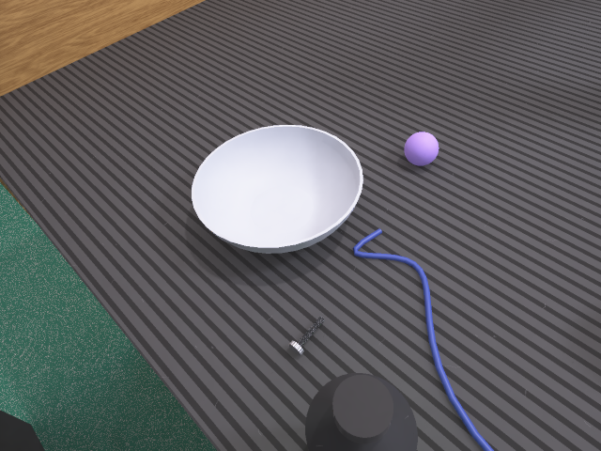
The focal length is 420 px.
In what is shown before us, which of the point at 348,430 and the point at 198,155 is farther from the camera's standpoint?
the point at 198,155

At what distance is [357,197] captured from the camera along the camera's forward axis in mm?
423

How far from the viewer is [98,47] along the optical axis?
773 millimetres

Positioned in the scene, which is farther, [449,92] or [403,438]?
[449,92]

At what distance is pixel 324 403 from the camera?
0.788ft

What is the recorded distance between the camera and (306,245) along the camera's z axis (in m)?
0.405

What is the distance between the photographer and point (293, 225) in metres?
0.469

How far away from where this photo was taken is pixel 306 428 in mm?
245

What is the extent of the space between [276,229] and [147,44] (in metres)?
0.519

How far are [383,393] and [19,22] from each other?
2.556 feet

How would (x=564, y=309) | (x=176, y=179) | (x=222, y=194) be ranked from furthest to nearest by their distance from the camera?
(x=176, y=179) → (x=222, y=194) → (x=564, y=309)

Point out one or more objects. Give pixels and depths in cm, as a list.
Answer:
- ball [421, 148]: 48.8 cm
- bottle [360, 416]: 20.7 cm
- bowl [277, 188]: 50.8 cm

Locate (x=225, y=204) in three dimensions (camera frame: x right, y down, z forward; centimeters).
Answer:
(-8.5, -2.4, 48.4)

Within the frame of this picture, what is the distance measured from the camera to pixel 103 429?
114.7 centimetres

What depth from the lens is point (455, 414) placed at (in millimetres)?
337

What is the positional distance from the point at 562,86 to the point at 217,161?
1.598 ft

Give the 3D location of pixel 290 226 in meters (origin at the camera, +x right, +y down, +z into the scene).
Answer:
(-0.011, 0.002, 0.468)

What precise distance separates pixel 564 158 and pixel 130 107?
1.974 feet
